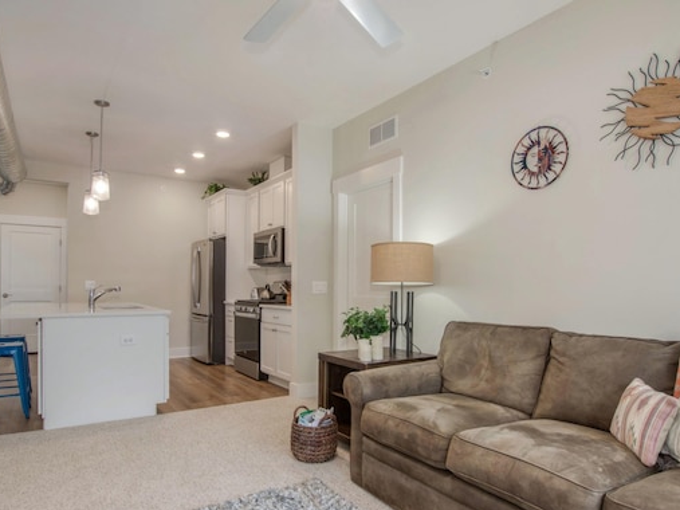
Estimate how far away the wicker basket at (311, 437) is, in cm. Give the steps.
Endpoints: (315, 408), (314, 463)
Real size ~ 34.0 cm
Size in the image = sqrt((315 - 314)**2 + (463 - 408)**2) = 55 px
Focal length ~ 460 px
Distance = focal length * real size / size in the image = 460 * 34.0 / 55 = 284.4 cm
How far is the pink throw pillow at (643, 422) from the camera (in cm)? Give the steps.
Endpoints: (670, 395), (642, 463)
Real size ~ 26.7 cm
Size in the image = sqrt((670 - 642)**2 + (463 - 395)**2) = 74 px
Distance = focal length * real size / size in the image = 460 * 26.7 / 74 = 166.0 cm
